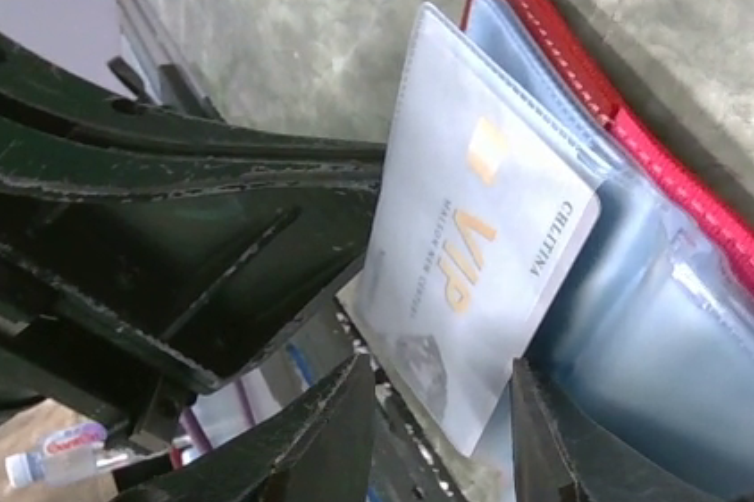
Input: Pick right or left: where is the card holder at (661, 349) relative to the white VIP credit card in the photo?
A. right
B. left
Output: A
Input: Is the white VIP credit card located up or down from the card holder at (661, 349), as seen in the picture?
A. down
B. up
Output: B
